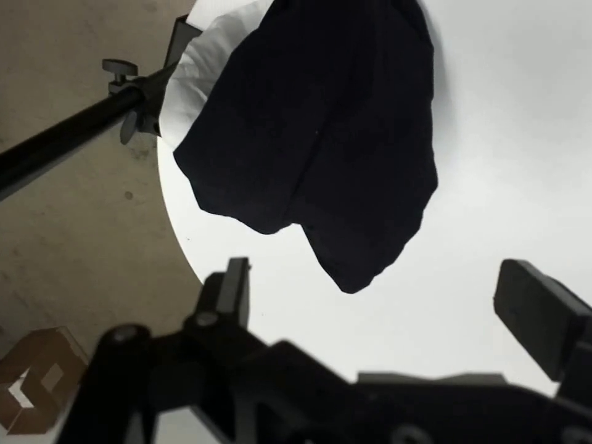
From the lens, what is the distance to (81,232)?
6.371 feet

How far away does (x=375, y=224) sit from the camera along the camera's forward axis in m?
0.420

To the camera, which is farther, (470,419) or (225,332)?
(225,332)

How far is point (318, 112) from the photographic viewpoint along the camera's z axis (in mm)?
401

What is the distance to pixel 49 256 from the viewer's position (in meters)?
2.060

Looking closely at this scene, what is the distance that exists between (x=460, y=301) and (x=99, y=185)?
4.965ft

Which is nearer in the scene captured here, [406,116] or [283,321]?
[406,116]

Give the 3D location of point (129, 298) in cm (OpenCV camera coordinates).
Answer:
(-77.5, 35.8, 209.2)

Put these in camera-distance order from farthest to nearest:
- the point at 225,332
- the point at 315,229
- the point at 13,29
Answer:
1. the point at 13,29
2. the point at 315,229
3. the point at 225,332

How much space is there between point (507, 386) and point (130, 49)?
1609 mm

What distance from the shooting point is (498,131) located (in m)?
0.570

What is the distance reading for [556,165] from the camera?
22.57 inches

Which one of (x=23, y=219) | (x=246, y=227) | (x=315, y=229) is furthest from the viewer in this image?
(x=23, y=219)

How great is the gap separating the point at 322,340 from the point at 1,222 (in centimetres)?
180.2

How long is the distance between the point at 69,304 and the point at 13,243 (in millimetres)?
390

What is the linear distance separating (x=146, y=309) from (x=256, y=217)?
1.844 meters

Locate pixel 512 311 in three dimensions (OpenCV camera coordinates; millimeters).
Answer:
(72, 30, 153)

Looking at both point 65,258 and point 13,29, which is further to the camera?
point 65,258

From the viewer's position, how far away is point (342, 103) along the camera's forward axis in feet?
1.347

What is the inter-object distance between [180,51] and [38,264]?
1.859m

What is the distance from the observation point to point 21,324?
237.2 cm

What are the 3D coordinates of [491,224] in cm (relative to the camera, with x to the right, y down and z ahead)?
(27.4, 0.4, 63.9)

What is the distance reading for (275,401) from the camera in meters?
0.086
